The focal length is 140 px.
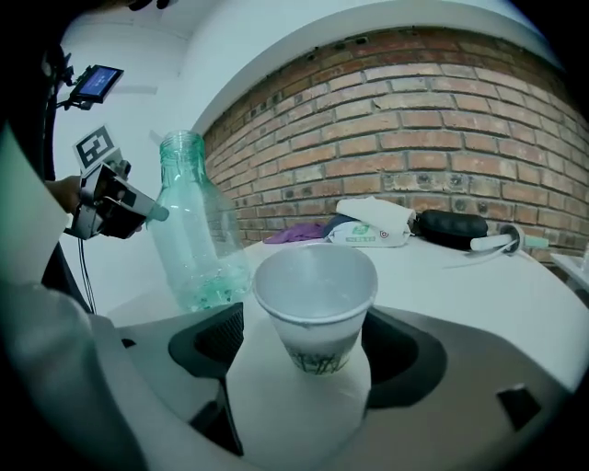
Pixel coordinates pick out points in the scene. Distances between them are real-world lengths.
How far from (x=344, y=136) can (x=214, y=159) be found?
811 millimetres

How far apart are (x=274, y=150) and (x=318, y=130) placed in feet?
0.65

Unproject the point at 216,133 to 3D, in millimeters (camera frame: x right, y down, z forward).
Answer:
(-500, -651, 689)

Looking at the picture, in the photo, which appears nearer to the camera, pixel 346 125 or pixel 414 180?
pixel 414 180

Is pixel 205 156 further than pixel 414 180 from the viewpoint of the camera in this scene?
Yes

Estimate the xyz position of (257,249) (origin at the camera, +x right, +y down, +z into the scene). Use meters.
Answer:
(-0.117, 0.039, 0.408)

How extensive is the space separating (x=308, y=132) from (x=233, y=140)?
0.46 m

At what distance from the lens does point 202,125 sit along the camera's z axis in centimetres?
60.6

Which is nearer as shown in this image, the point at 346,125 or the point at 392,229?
the point at 392,229

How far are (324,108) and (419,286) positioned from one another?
53.6 centimetres

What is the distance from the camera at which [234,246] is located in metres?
0.17

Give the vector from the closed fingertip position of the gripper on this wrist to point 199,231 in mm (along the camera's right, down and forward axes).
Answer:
(-99, -59, 28)

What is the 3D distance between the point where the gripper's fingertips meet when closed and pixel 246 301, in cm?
10.4

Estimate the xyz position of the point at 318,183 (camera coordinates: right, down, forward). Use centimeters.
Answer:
(7.6, -17.9, 44.6)

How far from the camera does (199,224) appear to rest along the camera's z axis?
0.13m

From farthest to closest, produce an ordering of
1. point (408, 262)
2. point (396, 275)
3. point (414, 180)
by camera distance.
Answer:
point (414, 180)
point (408, 262)
point (396, 275)

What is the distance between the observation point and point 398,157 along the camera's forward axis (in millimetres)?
298

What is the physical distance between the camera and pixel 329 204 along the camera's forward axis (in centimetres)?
44.8

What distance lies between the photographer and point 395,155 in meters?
0.30

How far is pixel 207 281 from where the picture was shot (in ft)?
0.49

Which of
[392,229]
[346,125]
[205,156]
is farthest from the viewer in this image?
[205,156]

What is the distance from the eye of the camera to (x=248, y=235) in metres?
0.75

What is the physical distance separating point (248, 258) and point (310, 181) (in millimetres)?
321

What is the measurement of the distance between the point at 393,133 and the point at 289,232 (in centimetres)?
42.1

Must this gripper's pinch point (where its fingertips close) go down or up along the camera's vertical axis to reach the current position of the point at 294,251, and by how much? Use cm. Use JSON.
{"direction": "up", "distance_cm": 4.5}

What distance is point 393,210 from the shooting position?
27.1cm

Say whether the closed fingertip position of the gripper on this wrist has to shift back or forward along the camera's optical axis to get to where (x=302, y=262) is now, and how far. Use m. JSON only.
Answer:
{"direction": "back", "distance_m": 0.028}
